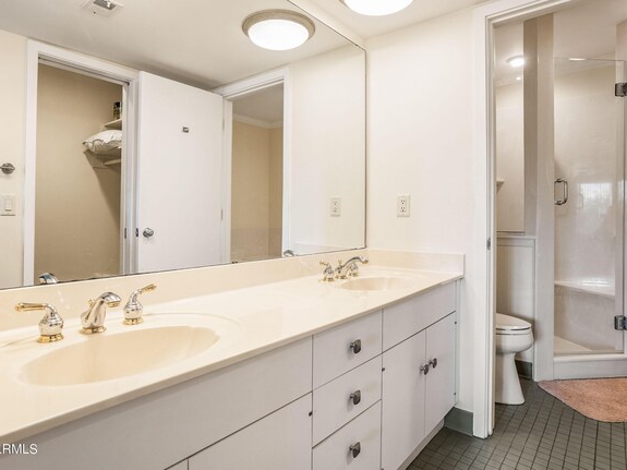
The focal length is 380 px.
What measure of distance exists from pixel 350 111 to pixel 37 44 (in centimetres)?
149

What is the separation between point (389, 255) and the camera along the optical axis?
2110mm

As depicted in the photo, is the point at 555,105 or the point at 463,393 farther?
the point at 555,105

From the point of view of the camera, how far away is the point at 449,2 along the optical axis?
179 centimetres

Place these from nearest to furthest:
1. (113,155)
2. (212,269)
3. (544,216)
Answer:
(113,155) → (212,269) → (544,216)

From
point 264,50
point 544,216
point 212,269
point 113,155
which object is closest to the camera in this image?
point 113,155

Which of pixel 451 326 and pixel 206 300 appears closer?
pixel 206 300

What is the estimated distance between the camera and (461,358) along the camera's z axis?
1.86 meters

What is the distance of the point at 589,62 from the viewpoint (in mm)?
2630

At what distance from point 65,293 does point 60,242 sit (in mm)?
143

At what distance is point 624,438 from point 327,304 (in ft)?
5.44

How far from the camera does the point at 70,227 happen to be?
1046 millimetres

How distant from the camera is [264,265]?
5.34ft

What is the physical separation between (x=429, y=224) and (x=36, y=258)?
1.65 metres

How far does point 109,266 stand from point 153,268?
0.14 meters

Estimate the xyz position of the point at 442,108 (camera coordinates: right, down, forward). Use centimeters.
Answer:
(63, -63, 190)

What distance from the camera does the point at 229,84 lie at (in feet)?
4.89

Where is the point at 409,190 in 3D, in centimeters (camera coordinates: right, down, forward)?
(51, -24, 203)

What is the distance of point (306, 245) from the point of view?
1.91 m

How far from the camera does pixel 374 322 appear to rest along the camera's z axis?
1233 mm

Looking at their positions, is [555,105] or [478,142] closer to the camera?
[478,142]

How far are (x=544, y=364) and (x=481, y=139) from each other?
1.61 meters

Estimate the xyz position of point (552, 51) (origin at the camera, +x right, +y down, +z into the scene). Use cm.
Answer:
(153, -117, 249)
